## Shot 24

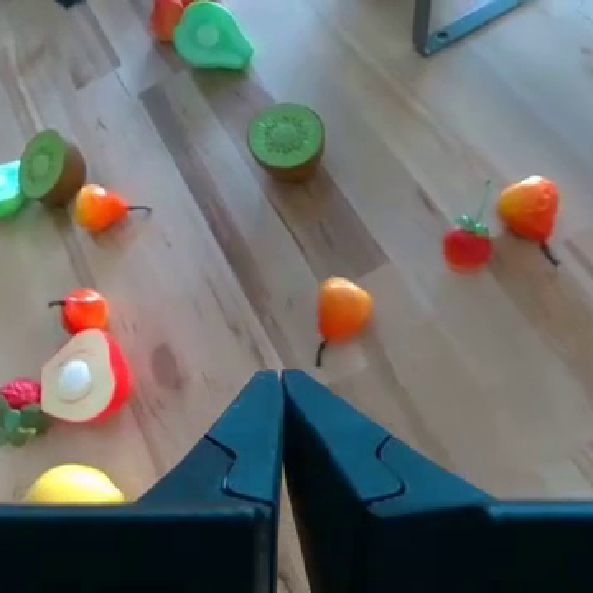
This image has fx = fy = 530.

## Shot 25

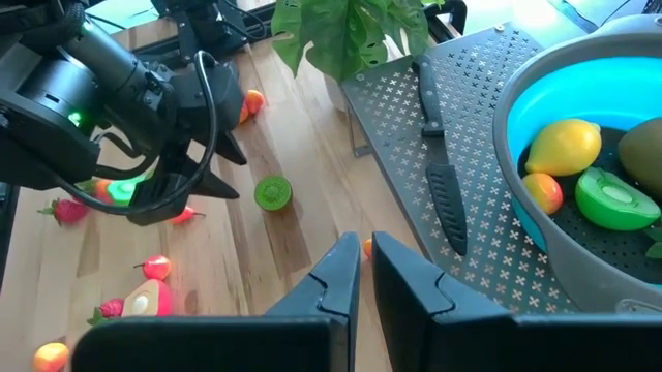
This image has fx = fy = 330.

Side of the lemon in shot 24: left.
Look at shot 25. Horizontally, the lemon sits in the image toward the right.
